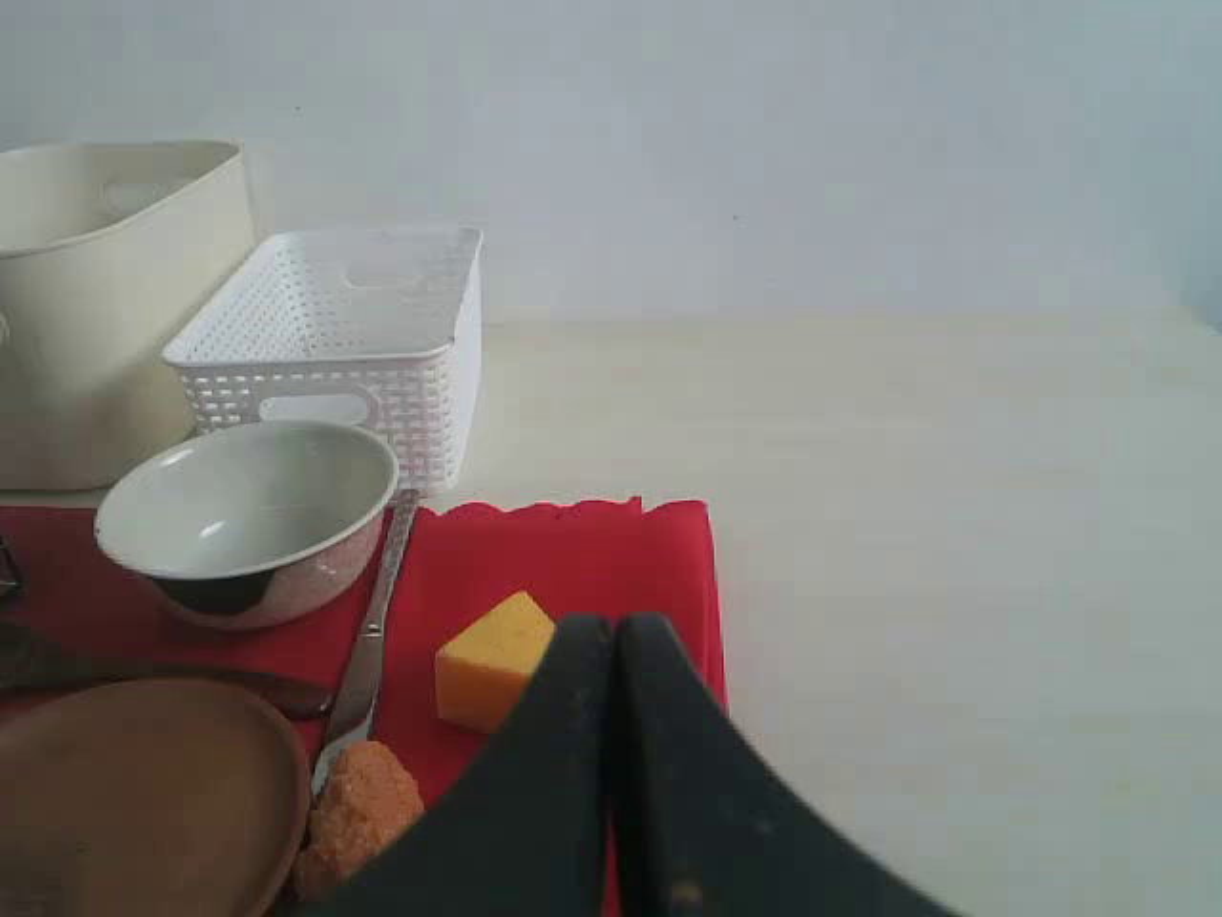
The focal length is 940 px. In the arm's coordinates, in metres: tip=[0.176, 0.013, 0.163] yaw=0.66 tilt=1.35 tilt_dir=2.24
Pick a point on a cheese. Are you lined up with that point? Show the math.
Cheese: pixel (493, 660)
Where the gripper would land if lowered straight down: below the picture
Gap right in the picture ≈ -0.048 m
Gap up in the picture ≈ 0.158 m
Picture right, in the arm's axes = (cos(yaw), sin(yaw)) = (cos(0.66), sin(0.66)) = (0.790, 0.613)
Picture up, in the arm's axes = (-sin(yaw), cos(yaw)) = (-0.613, 0.790)
Move = gap right × picture right + gap up × picture up = -0.048 × (0.790, 0.613) + 0.158 × (-0.613, 0.790) = (-0.135, 0.095) m
New position = tip + move = (0.176, 0.013) + (-0.135, 0.095) = (0.041, 0.108) m
Length of the move = √((-0.135)² + 0.095²) = 0.165 m
Lined up (within 0.02 m)? 0.165 ≥ 0.02, so no
